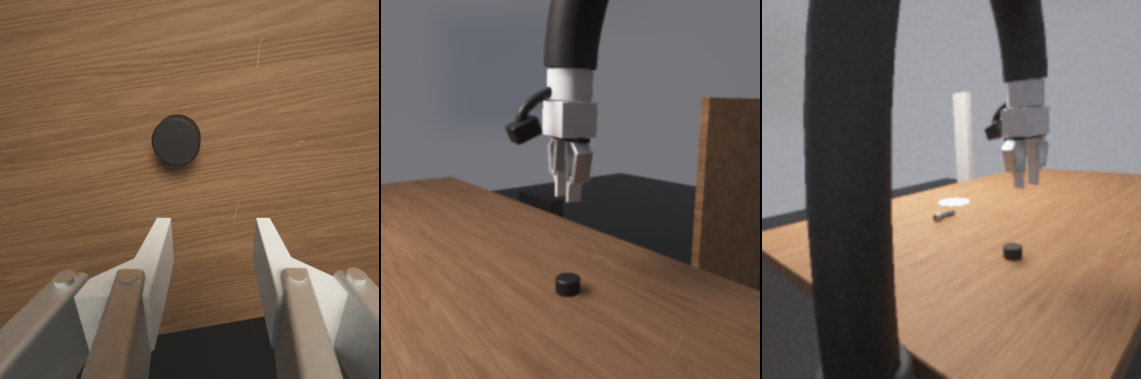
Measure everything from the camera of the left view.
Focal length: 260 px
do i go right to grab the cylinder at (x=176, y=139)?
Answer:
no
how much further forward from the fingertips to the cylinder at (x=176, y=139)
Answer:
around 10.5 cm
